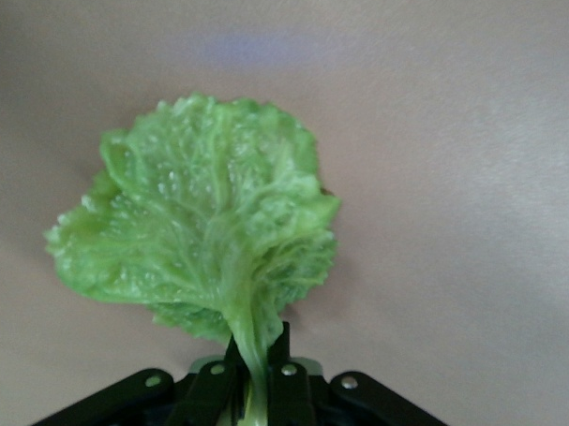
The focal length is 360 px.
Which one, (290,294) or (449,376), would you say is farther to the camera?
(449,376)

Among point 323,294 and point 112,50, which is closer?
point 112,50

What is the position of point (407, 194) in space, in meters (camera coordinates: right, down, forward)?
(0.046, -0.007, 0.134)

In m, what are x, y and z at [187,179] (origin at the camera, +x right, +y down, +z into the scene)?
(-0.032, -0.011, 0.121)

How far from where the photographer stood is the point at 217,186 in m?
0.12

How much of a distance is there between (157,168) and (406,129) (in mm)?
87

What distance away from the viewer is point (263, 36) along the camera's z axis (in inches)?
4.80

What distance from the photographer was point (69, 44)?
5.16 inches

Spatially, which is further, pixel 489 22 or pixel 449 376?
pixel 449 376

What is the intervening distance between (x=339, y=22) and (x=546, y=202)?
0.319ft

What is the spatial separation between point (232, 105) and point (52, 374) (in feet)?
0.58

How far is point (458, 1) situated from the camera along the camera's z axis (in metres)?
0.11

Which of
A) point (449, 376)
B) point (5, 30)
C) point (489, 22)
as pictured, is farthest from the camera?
point (449, 376)

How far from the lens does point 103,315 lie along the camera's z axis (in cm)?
17.3

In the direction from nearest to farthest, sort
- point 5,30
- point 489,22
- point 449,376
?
point 489,22, point 5,30, point 449,376

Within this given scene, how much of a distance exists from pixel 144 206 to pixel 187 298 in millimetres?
36

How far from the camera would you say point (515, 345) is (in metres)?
0.15

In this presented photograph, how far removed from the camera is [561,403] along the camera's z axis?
15.7 centimetres

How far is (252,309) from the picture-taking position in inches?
4.98

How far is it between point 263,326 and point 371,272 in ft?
0.16

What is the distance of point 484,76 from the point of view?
0.12 m

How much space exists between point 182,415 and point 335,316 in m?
0.08

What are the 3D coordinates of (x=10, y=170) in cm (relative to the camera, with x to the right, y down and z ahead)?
(-11.5, -1.8, 15.2)
